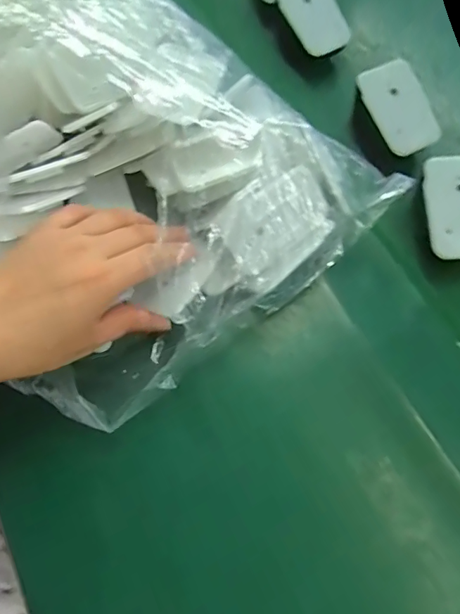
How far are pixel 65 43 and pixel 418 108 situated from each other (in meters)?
0.240

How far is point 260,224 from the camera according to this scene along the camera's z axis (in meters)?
0.278

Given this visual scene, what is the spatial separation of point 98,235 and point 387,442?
220 millimetres

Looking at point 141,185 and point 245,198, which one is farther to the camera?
point 141,185

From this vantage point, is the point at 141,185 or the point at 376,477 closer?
the point at 376,477

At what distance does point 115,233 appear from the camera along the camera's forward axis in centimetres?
26.9

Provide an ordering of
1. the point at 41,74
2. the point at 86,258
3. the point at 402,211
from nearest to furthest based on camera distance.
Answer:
the point at 86,258
the point at 41,74
the point at 402,211

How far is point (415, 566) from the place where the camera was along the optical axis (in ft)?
0.842

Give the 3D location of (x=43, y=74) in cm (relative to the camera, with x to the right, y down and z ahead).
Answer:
(-11.3, -14.1, 27.6)

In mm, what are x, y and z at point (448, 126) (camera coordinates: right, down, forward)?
(169, -140, 353)

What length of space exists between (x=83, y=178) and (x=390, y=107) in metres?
0.222

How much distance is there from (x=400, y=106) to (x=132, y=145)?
19.1 cm

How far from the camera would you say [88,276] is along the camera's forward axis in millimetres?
240

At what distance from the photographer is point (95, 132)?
30.4 centimetres

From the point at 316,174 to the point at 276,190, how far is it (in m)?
0.029

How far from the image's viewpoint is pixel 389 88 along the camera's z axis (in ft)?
1.064

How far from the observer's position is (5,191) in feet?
0.968

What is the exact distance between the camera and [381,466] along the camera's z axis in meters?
0.288

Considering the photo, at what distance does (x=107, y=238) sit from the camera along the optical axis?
266mm

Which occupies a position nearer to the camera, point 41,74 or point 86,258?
point 86,258

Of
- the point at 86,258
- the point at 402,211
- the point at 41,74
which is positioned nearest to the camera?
the point at 86,258

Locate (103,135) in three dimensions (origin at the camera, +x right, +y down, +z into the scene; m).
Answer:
(-0.085, -0.116, 0.306)

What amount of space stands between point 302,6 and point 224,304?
25.5 cm
